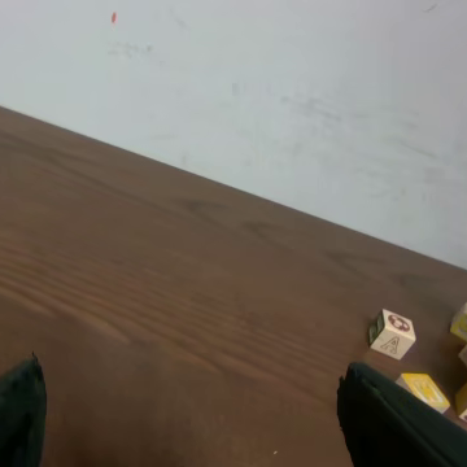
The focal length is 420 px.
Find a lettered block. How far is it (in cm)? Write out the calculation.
Location: (391, 330)
Opposite edges: (384, 353), (400, 315)
Apparent size = sqrt((400 - 384)**2 + (353 - 315)**2) = 41 px
True size ~ 3.9 cm
Distance from the camera = focal length * true size / apparent size = 420 * 3.9 / 41 = 40.0 cm
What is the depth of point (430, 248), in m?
0.611
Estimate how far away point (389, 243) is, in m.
0.617
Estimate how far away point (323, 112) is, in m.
0.542
